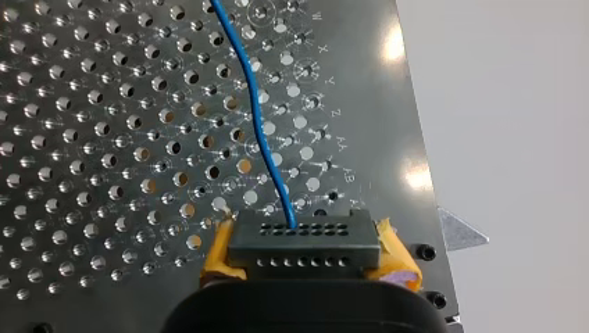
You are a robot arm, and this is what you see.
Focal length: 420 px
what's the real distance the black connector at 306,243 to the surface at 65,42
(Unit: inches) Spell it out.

nine inches

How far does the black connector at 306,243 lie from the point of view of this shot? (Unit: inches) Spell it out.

four inches

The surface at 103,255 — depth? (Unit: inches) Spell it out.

ten inches

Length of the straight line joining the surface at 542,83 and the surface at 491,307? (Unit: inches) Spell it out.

six inches

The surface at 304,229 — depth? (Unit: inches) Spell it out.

five inches

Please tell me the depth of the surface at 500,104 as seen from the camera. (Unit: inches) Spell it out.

eleven inches

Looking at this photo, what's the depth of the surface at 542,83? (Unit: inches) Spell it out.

eleven inches

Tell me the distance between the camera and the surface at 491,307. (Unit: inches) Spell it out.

eleven inches

